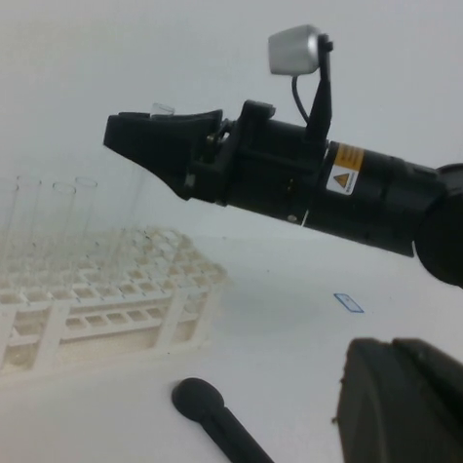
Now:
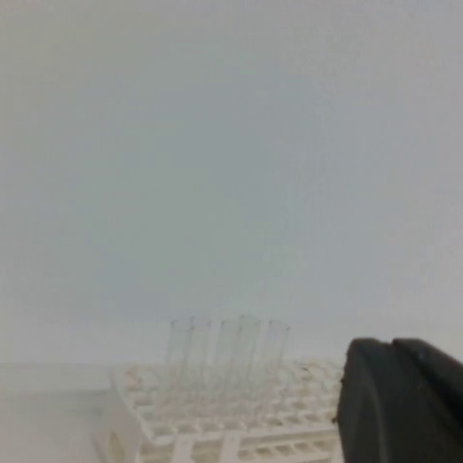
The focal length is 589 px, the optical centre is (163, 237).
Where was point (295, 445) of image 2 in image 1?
[128, 313]
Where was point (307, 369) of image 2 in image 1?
[149, 238]
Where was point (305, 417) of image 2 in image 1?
[141, 286]
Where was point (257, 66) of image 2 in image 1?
out of view
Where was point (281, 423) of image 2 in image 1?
[115, 291]
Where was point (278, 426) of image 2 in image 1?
[111, 294]
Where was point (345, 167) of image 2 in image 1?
[204, 22]
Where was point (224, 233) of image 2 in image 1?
[68, 86]
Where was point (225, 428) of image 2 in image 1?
[54, 297]
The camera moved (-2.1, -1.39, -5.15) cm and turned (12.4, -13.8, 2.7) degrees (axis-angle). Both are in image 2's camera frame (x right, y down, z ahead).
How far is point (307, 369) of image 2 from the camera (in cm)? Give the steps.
In image 1: (149, 238)
Lens distortion: small
Without the rotation = (149, 238) rotated by (-12.4, 13.8, -2.7) degrees = (298, 367)
Disparity in x = 298 - 307 = -9 px, too small to triangulate
Depth by eye ≈ 57.8 cm
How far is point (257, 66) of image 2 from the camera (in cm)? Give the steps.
In image 1: out of view, so can't triangulate
Depth by eye ≈ 61.9 cm
